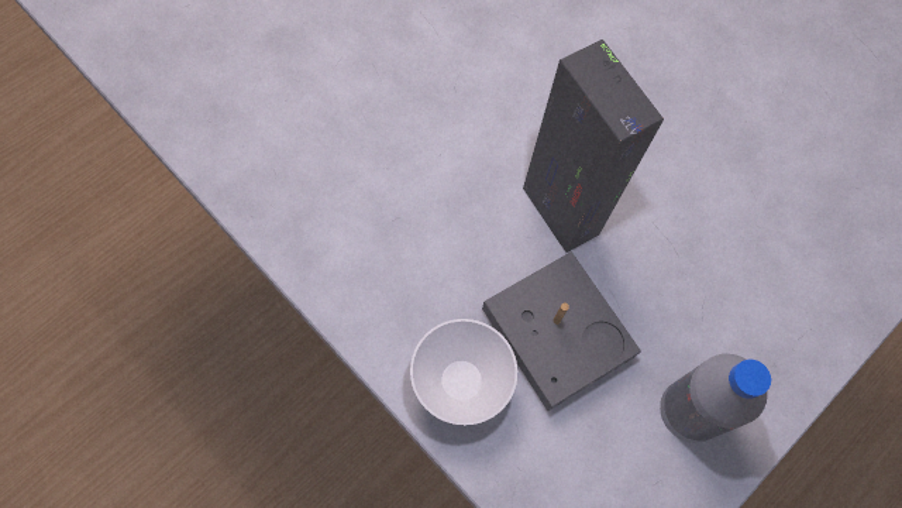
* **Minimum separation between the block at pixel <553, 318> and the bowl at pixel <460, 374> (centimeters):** 1.5 cm
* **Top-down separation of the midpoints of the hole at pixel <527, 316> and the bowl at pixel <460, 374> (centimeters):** 8.8 cm
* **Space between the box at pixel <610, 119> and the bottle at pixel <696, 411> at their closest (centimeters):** 17.1 cm
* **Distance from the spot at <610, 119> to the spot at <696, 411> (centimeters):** 26.9 cm
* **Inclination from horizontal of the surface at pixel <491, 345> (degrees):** 58°
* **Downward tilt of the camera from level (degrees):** 68°
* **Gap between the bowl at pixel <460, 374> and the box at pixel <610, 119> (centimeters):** 12.7 cm
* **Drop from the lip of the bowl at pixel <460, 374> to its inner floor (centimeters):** 4.3 cm
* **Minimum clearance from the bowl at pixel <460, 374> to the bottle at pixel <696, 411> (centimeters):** 14.8 cm
